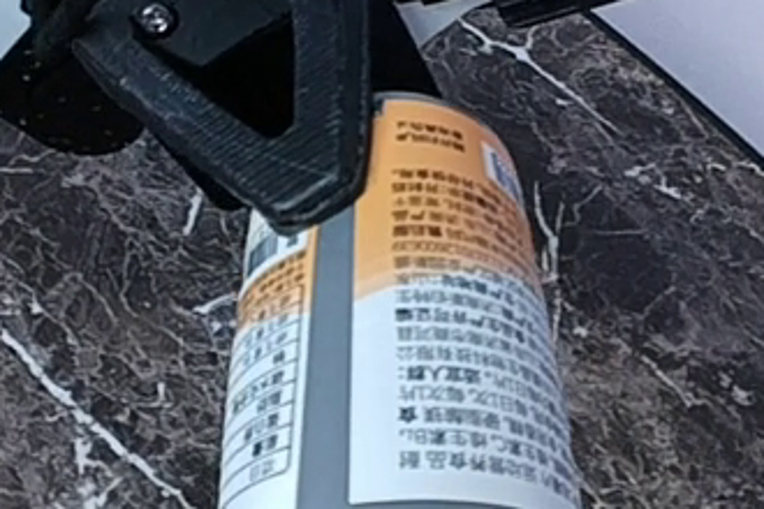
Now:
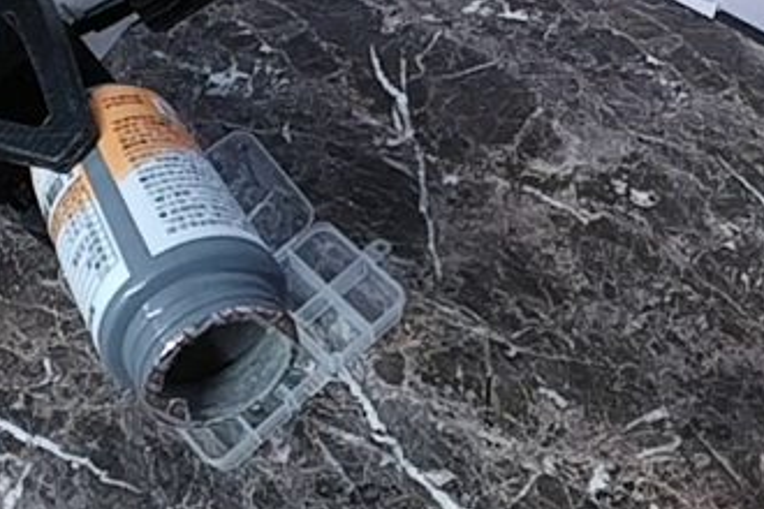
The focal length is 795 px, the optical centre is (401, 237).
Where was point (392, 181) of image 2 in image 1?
hidden
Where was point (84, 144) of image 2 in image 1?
moved
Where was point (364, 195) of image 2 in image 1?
hidden
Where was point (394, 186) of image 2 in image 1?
hidden
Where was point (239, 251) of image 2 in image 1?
moved
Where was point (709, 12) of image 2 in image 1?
out of view
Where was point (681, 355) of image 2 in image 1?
out of view
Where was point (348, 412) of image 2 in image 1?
out of view
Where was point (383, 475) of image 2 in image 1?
out of view
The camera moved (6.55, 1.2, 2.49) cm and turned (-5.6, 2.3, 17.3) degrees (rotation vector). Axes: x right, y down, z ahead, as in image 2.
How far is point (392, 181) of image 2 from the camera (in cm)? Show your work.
Match in image 1: hidden, so can't triangulate
Depth by eye ≈ 44.4 cm
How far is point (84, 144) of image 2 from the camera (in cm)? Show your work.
Match in image 1: it moved, so can't triangulate
Depth by eye ≈ 21.1 cm
